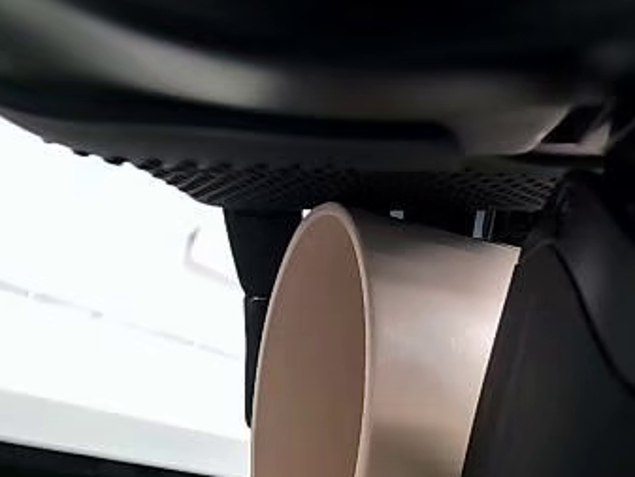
- Distance of the surface at (579, 323) from the lens? Tell me briefly.
- 5.7 centimeters from the camera.
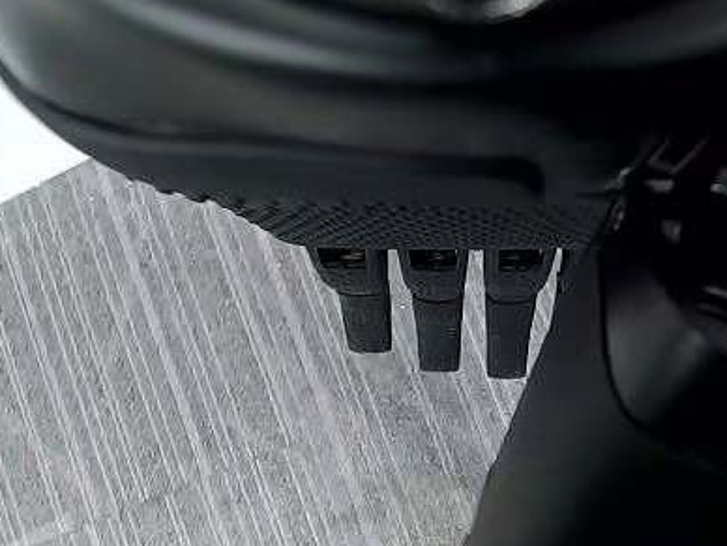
- Distance of the surface at (177, 374) from the lens? Tell me briefly.
- 69.4 centimeters from the camera.
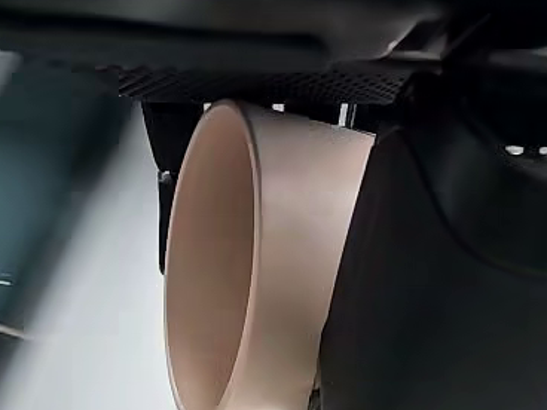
- Distance of the surface at (274, 339) from the lens? Tell me briefly.
- 9.6 centimeters from the camera.
